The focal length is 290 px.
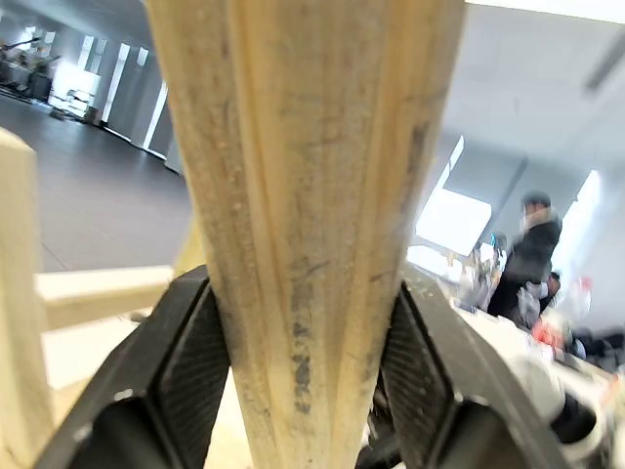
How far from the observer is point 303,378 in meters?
0.074

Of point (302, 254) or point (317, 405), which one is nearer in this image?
point (302, 254)

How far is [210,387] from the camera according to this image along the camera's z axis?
0.067 metres

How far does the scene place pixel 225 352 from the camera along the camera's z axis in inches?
2.95

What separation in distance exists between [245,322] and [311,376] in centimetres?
2.1

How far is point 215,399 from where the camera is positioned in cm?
7.0

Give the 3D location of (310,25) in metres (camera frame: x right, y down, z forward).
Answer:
(0.000, -0.031, 0.041)

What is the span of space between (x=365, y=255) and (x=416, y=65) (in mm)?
32

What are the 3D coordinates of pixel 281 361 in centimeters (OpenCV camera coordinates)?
(-0.7, 2.7, 7.1)

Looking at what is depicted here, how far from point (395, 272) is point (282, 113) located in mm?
37

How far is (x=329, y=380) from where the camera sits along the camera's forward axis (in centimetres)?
7.4

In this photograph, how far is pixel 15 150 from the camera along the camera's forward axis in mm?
135

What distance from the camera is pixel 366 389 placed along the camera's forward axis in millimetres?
79

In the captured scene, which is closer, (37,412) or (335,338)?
(335,338)

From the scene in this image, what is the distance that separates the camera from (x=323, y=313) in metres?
0.063

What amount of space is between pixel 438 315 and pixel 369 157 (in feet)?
0.113

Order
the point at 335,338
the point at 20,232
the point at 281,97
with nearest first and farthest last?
the point at 281,97, the point at 335,338, the point at 20,232

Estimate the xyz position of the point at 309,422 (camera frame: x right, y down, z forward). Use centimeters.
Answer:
(-0.1, 4.8, 8.3)

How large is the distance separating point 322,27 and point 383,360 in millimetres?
71

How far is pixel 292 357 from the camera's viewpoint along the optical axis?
7.0cm

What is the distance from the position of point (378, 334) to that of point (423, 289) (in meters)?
0.015

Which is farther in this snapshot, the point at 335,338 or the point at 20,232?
the point at 20,232

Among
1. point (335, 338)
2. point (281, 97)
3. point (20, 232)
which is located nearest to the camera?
point (281, 97)
